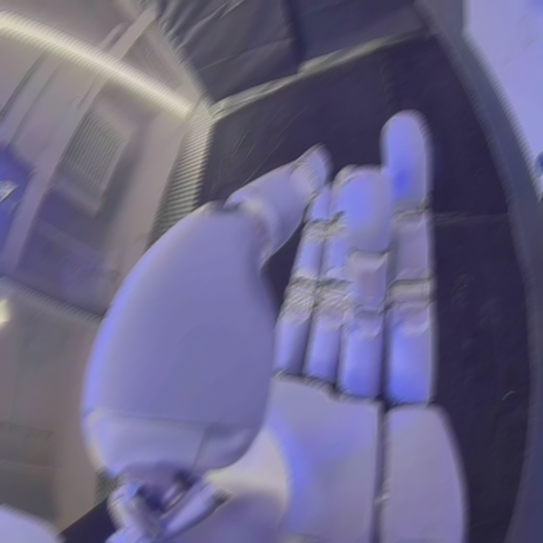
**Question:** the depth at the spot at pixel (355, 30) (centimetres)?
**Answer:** 72.0 cm

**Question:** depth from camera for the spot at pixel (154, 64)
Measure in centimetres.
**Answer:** 169.2 cm

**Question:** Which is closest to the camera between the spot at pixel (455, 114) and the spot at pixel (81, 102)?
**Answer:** The spot at pixel (455, 114)

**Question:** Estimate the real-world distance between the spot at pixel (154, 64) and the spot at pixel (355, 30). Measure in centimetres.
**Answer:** 199.1 cm

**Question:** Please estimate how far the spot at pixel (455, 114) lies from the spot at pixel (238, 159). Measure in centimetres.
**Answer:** 96.2 cm

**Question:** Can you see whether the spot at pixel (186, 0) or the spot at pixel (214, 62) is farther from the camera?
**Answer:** The spot at pixel (214, 62)

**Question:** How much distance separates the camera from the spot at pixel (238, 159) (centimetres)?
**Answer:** 106.8 cm

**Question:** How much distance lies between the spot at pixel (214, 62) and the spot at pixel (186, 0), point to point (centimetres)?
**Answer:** 30.3 cm

